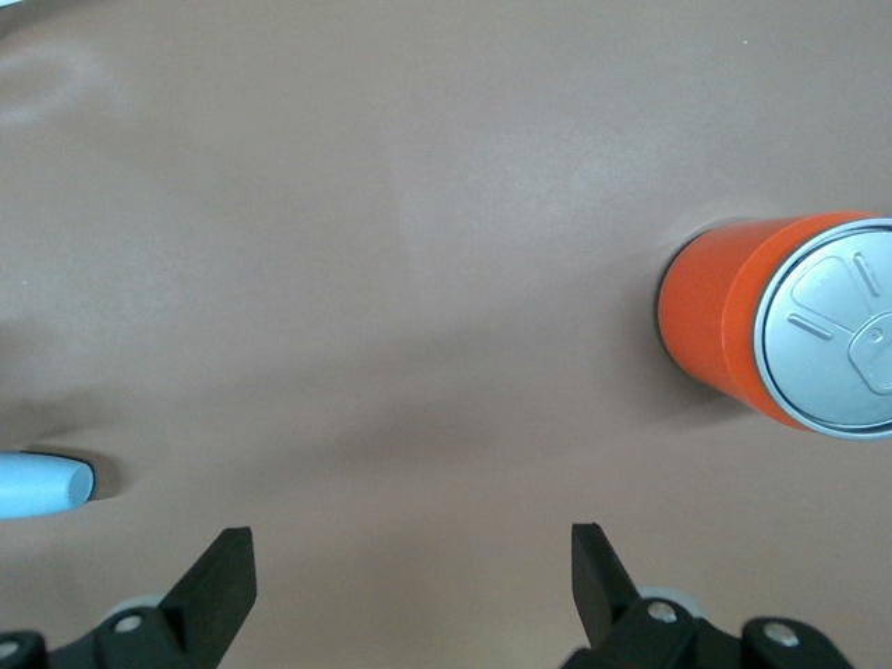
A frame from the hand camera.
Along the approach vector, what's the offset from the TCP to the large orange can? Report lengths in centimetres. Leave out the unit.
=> 23.6
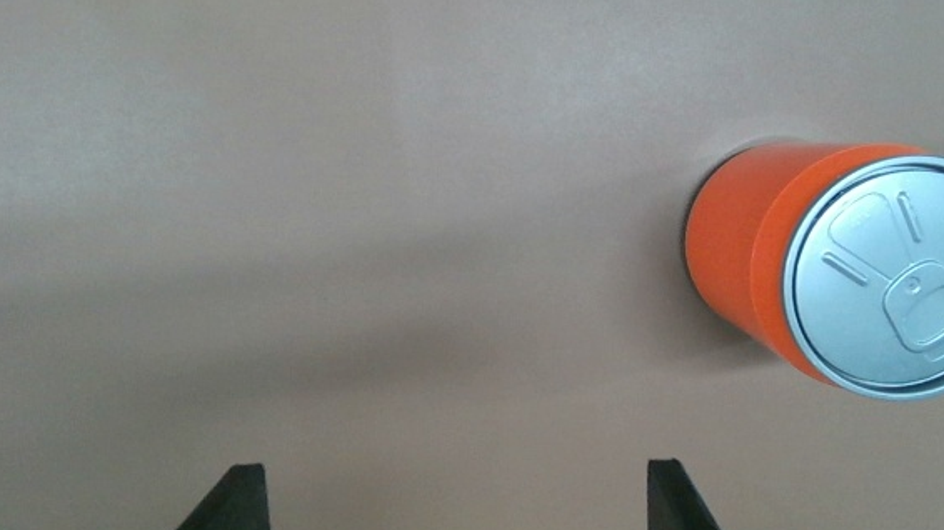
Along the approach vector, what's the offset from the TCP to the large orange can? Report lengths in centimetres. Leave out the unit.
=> 25.8
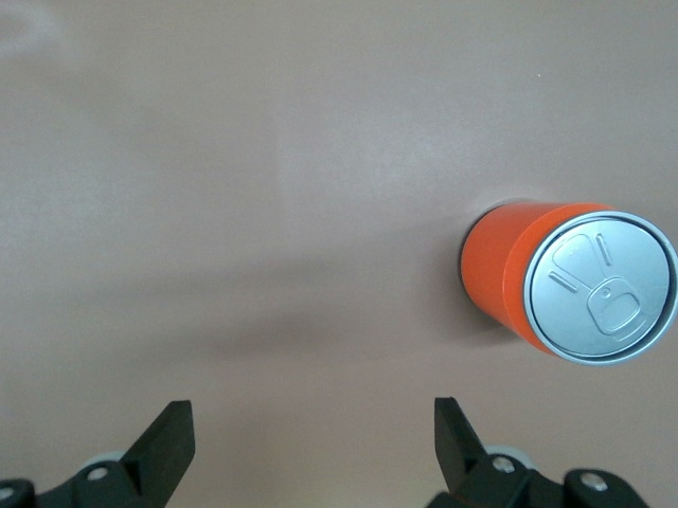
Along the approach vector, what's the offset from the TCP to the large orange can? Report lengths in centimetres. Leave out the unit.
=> 25.9
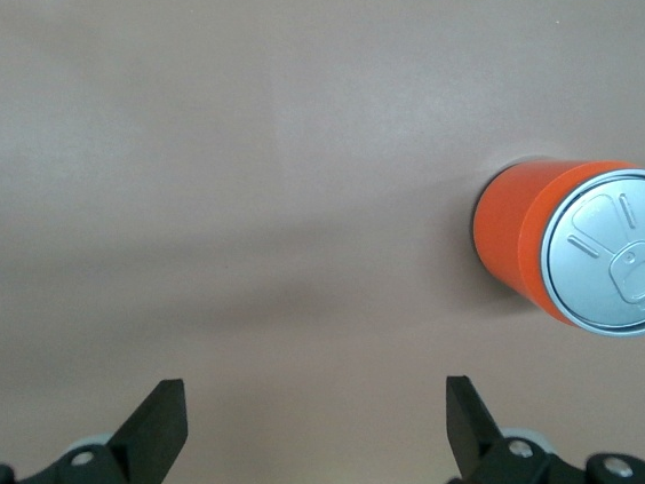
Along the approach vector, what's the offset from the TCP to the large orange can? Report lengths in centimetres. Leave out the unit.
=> 25.8
